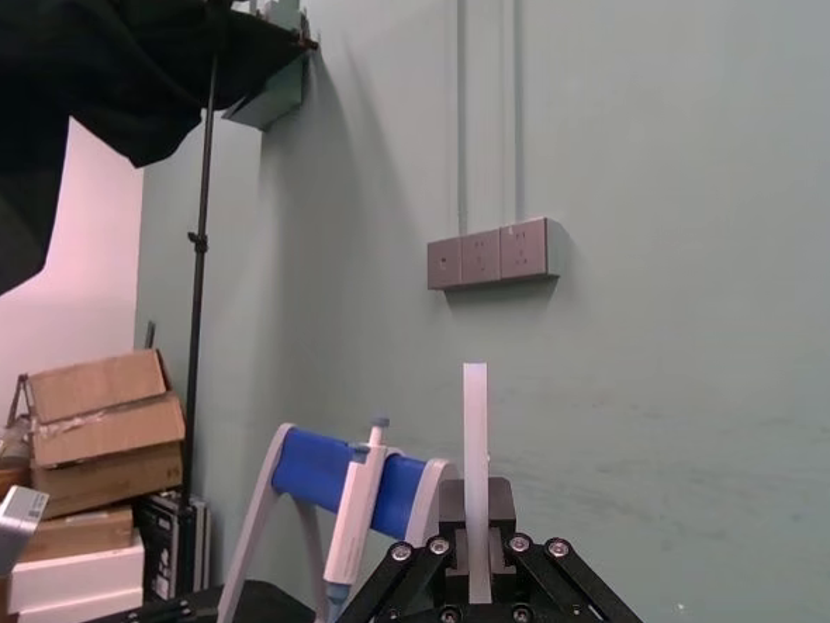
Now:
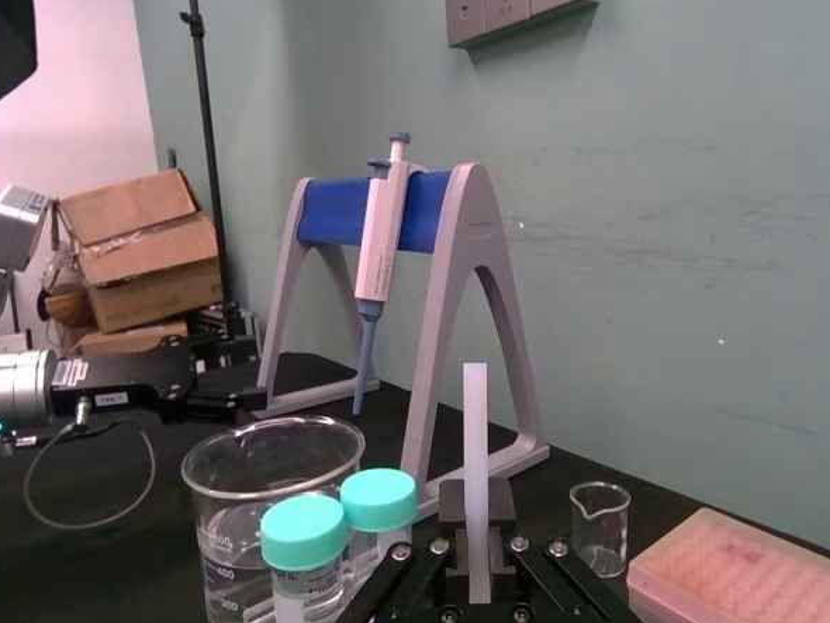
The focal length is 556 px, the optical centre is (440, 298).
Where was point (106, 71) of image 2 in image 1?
[103, 246]
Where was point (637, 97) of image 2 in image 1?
[593, 360]
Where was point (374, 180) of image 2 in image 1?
[353, 464]
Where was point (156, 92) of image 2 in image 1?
[147, 268]
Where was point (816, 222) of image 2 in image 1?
[756, 500]
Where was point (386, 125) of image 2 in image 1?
[364, 342]
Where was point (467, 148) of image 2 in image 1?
[438, 378]
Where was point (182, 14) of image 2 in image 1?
[189, 234]
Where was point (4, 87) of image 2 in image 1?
[8, 286]
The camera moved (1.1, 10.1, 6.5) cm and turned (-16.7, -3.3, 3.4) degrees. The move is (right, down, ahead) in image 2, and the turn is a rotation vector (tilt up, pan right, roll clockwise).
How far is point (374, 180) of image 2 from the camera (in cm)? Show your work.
Match in image 1: (353, 464)
Lens distortion: small
Corrected for the turn = (353, 464) rotated by (16.7, 3.3, -3.4) degrees = (394, 300)
Disparity in y = 300 - 180 = 120 px
Pixels from centre = 300 - 298 = 2 px
Depth = (focal length × move down - pixels from centre × move ahead) / disparity = (556 × 10.1 - 2 × 6.5) / 120 = (5615.6 - 13) / 120 = 5602.6 / 120 = 46.7 cm
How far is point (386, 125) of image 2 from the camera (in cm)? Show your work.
Match in image 1: (364, 342)
Lens distortion: small
Corrected for the turn = (364, 342) rotated by (16.7, 3.3, -3.4) degrees = (393, 182)
Disparity in y = 182 - 125 = 57 px
Pixels from centre = 182 - 298 = -116 px
Depth = (focal length × move down - pixels from centre × move ahead) / disparity = (556 × 10.1 - (-116) × 6.5) / 57 = (5615.6 - (-754)) / 57 = 6369.6 / 57 = 111.7 cm
